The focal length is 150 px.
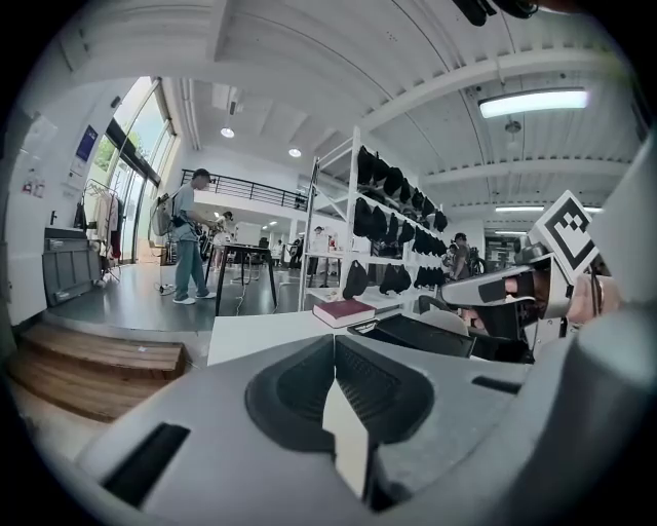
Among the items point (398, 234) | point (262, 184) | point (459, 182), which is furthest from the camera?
point (262, 184)

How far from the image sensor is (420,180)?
262.8 cm

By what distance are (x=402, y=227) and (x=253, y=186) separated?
616.9 cm

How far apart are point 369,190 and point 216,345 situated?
4.795ft

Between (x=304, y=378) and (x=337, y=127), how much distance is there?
92.00 inches

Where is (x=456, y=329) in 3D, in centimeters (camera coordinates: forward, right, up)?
(55.5, 57.4, -32.0)

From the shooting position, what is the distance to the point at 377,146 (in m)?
1.906

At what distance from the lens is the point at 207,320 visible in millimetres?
1189

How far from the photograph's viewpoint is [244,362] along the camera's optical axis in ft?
0.201

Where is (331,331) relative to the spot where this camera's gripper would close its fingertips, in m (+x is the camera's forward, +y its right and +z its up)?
(0.378, -0.006, -0.187)

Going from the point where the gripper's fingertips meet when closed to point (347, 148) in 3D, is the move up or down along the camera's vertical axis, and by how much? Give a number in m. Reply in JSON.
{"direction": "up", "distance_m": 0.954}

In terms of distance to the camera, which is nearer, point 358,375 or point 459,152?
point 358,375

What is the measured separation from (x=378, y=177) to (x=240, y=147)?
6287mm

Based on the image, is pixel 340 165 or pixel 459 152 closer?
pixel 340 165

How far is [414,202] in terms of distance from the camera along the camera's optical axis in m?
1.493

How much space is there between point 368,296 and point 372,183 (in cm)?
97.7

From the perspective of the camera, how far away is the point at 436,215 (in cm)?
186.5

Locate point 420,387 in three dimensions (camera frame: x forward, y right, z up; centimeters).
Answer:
(5.2, 4.1, -5.8)

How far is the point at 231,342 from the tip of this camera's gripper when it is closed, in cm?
38.8

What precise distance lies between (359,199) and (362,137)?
1526 mm

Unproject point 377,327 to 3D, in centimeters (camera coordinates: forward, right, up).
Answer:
(38.8, 12.6, -18.3)

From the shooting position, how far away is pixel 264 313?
1.573 m

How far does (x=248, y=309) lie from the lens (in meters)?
1.598

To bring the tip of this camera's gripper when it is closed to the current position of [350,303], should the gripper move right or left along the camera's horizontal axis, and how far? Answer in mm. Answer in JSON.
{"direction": "right", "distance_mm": 81}

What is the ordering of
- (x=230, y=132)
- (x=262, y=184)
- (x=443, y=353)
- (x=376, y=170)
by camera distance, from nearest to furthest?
(x=443, y=353), (x=376, y=170), (x=230, y=132), (x=262, y=184)

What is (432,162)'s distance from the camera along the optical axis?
231.7cm

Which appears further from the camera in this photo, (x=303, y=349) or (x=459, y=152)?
(x=459, y=152)
